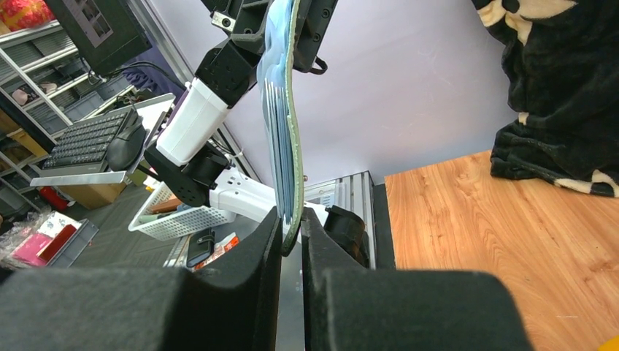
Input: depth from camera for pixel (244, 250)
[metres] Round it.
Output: Depth: 0.09 metres.
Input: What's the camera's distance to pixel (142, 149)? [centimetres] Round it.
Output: I'd say 55 centimetres.
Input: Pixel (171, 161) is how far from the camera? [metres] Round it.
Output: The depth is 0.47 metres.
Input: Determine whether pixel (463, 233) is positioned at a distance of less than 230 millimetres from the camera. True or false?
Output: false
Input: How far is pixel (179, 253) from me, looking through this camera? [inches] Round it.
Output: It's 35 inches away.
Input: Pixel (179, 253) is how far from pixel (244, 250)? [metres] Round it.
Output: Looks like 0.88 metres.
